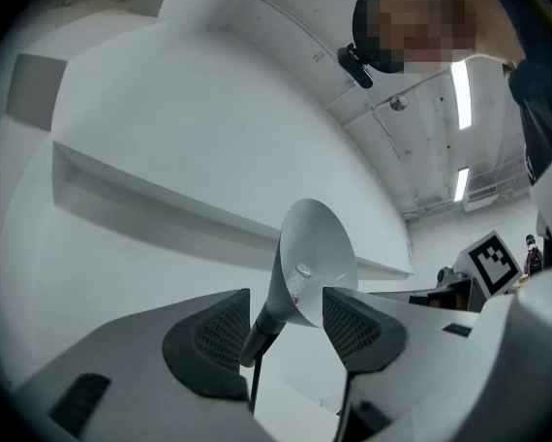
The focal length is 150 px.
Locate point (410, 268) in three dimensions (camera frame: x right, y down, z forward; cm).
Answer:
(316.7, 115.5, 259.0)

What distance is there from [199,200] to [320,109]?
159.9 centimetres

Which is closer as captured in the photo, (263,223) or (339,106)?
(263,223)

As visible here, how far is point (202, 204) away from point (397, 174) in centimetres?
296.3

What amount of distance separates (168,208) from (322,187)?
2.658 feet

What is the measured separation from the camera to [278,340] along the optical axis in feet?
1.968

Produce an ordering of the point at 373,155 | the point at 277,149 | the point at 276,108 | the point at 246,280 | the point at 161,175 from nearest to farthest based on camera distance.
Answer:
1. the point at 161,175
2. the point at 246,280
3. the point at 277,149
4. the point at 276,108
5. the point at 373,155

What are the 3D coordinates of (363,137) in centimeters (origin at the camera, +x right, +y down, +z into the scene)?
(117.3, -114.6, 160.9)

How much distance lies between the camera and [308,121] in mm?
1014

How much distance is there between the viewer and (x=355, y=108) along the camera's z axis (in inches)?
50.10

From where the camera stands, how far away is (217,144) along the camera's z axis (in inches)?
19.70

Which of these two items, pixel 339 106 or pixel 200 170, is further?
pixel 339 106

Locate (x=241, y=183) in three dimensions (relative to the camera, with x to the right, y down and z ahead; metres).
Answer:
(-0.128, -0.138, 0.528)

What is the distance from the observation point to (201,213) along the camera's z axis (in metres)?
0.528

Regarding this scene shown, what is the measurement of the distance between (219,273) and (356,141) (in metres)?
2.209

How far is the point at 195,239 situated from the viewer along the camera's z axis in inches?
20.84

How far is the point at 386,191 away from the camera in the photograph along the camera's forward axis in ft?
7.772

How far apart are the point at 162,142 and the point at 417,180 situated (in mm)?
3792

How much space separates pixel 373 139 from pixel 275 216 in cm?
199.2

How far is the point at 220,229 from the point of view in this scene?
0.600 meters

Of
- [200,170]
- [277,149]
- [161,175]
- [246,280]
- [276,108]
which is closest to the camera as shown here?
[161,175]

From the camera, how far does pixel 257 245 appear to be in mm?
686

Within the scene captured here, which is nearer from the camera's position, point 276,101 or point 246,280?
point 246,280
